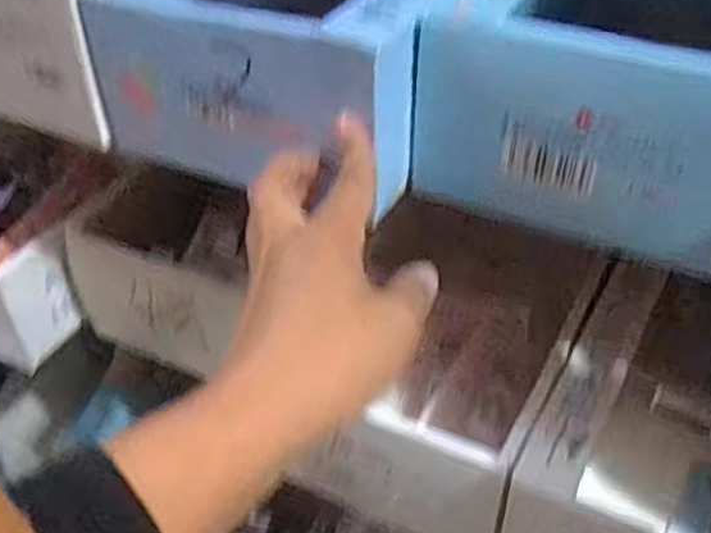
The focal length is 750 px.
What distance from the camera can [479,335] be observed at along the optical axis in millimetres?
580

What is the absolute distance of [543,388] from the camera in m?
0.480

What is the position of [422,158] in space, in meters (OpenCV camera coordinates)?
(0.035, -0.056, 0.393)

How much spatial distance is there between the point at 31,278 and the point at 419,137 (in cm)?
38.2

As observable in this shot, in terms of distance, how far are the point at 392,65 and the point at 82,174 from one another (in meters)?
0.401

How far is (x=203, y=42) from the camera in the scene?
14.89 inches

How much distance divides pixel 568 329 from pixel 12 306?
0.436 metres

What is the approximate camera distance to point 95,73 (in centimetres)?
42.0

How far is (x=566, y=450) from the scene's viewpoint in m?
0.448

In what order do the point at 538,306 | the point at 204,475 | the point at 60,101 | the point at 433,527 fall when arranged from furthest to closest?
1. the point at 538,306
2. the point at 433,527
3. the point at 60,101
4. the point at 204,475

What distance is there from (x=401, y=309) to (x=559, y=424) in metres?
0.216

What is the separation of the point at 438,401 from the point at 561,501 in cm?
11.7

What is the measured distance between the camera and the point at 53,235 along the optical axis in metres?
0.605

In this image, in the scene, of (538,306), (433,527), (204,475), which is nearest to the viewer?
(204,475)

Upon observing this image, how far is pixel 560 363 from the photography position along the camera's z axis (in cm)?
49.7

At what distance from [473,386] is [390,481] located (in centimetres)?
9.5

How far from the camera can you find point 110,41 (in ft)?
1.331

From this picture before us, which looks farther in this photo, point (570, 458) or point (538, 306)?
point (538, 306)

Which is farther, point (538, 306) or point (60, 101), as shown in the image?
point (538, 306)

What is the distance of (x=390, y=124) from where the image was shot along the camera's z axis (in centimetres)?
36.5

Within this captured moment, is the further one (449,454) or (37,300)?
(37,300)

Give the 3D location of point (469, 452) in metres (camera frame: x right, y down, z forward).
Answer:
(0.067, 0.110, 0.451)

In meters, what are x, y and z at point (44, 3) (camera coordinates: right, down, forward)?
(-0.169, -0.143, 0.402)
